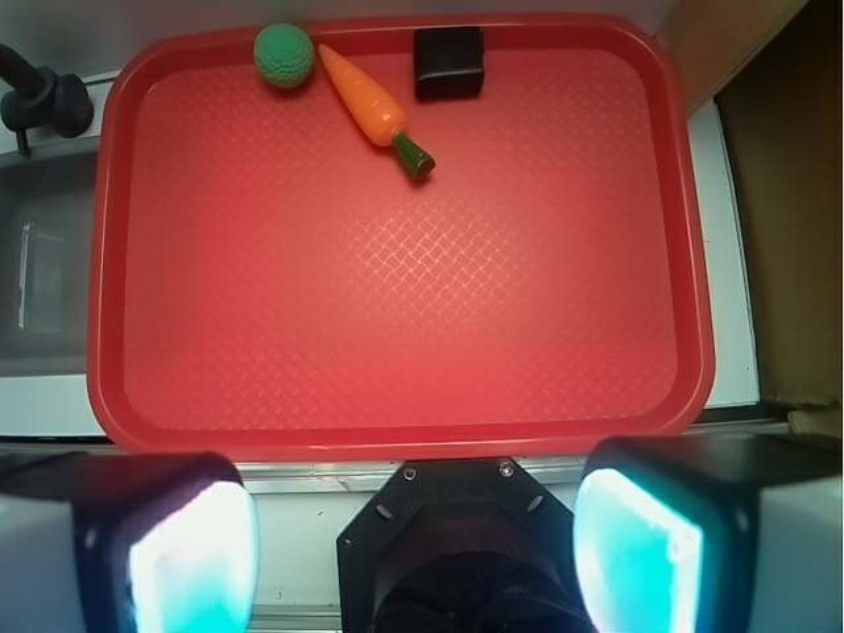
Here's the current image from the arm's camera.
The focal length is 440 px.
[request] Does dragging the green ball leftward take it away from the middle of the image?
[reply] yes
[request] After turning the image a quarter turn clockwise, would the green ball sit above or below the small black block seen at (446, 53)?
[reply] above
